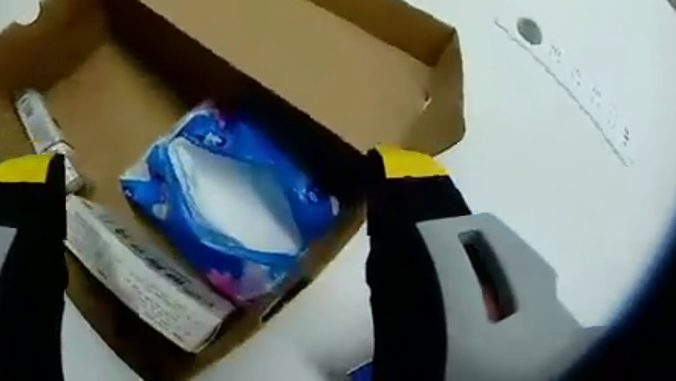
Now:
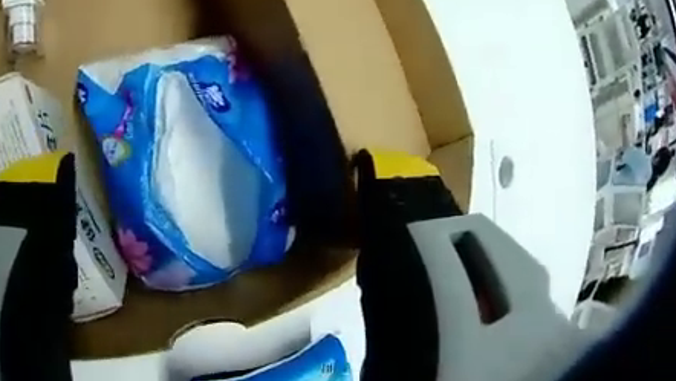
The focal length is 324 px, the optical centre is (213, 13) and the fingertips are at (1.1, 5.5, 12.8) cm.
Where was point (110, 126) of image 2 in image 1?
[154, 199]
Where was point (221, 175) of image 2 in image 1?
[252, 188]
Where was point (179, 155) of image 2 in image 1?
[209, 191]
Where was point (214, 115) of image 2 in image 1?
[218, 151]
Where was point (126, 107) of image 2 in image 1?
[160, 183]
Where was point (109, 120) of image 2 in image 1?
[151, 196]
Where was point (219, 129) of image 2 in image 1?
[227, 158]
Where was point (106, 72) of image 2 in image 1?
[136, 169]
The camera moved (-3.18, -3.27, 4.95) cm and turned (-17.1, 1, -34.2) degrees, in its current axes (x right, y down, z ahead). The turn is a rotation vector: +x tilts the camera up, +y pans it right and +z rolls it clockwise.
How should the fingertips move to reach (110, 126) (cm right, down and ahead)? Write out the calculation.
Same point in image 1: (154, 199)
Lens distortion: too large to triangulate
Depth ≈ 14.7 cm
Right of the camera ≈ -5.1 cm
Down from the camera ≈ 5.6 cm
From the fingertips = (right, down, depth) − fingertips = (-5.1, 5.6, 14.7) − (1.1, 5.5, 12.8) = (-6.2, 0.1, 1.9) cm
Would the fingertips close on that exact spot? no
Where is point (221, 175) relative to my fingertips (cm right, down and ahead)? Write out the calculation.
Same point in image 1: (252, 188)
Lens distortion: noticeable, but triangulation still works here
Without the rotation = (252, 188) rotated by (17.1, -1, 34.2) degrees = (175, 74)
Disparity in y = 74 − 175 = -101 px
Pixels from centre = 74 − 13 = 61 px
Depth = (focal length × move down − pixels from centre × move ahead) ÷ disparity = (324 × (-3.27) − 61 × 4.95) ÷ (-101) = (-1059.48 − 301.95) ÷ (-101) = -1361.43 ÷ (-101) = 13.5 cm
Right of the camera ≈ 0.3 cm
Down from the camera ≈ 7.4 cm
From the fingertips = (right, down, depth) − fingertips = (0.3, 7.4, 13.5) − (1.1, 5.5, 12.8) = (-0.8, 1.9, 0.7) cm
Would the fingertips close on that exact spot? no
